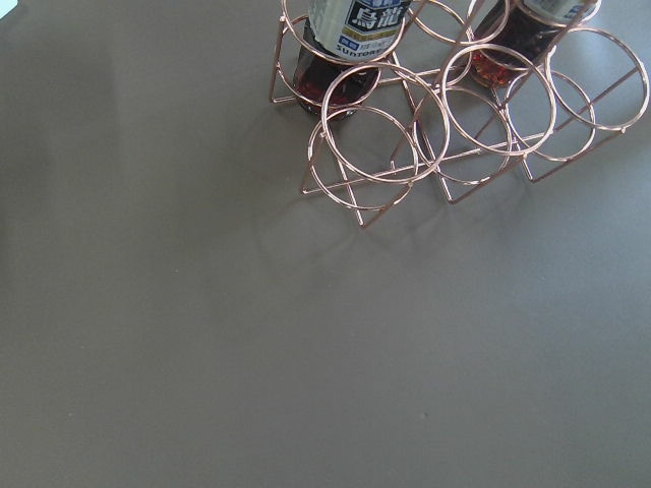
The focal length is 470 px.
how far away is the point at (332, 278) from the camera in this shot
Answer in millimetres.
Estimated at 399 millimetres.

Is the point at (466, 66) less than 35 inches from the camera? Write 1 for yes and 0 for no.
1

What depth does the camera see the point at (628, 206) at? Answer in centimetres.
I'd estimate 47.2 centimetres.

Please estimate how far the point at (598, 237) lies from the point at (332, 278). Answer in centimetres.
Best guess: 26.8 centimetres.

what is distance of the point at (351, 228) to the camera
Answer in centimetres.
Estimated at 41.2 centimetres.

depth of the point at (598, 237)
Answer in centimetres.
Somewhere near 45.8 centimetres.

